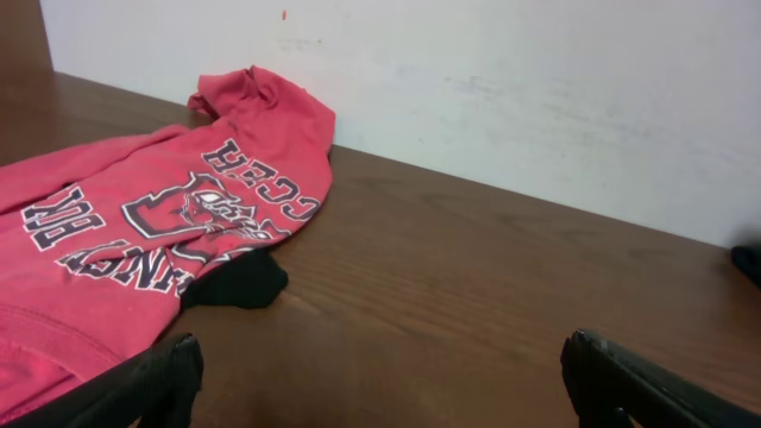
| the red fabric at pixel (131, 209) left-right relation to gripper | left |
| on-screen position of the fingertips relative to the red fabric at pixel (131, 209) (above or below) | below |
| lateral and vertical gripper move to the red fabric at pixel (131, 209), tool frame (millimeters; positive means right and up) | (-209, -64) |
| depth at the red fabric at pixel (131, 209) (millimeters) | 317 |
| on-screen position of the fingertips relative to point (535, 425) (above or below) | above |
